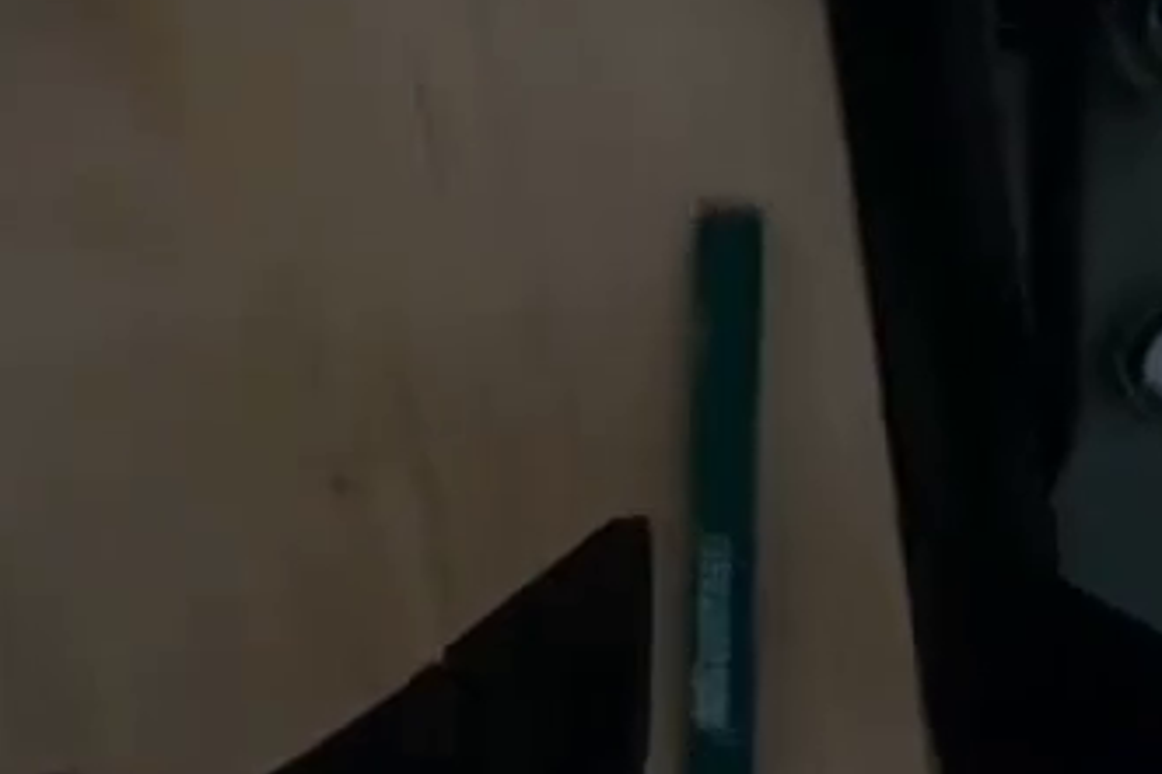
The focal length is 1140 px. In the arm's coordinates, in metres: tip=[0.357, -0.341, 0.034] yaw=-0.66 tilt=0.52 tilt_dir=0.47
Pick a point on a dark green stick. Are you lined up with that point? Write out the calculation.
Dark green stick: pixel (726, 436)
Spot straight below the gripper: (712, 572)
Offset right in the picture ≈ 0.001 m
Offset up in the picture ≈ 0.017 m
Picture right, in the arm's axes = (cos(yaw), sin(yaw)) = (cos(-0.66), sin(-0.66)) = (0.790, -0.613)
Picture up, in the arm's axes = (-sin(yaw), cos(yaw)) = (0.613, 0.790)
Move = offset right × picture right + offset up × picture up = 0.001 × (0.790, -0.613) + 0.017 × (0.613, 0.790) = (0.011, 0.013) m
Goal = tip + move = (0.357, -0.341) + (0.011, 0.013) = (0.368, -0.328) m
Distance to move = √(0.011² + 0.013²) = 0.017 m
Lined up (within 0.02 m)? 0.017 < 0.02, so yes
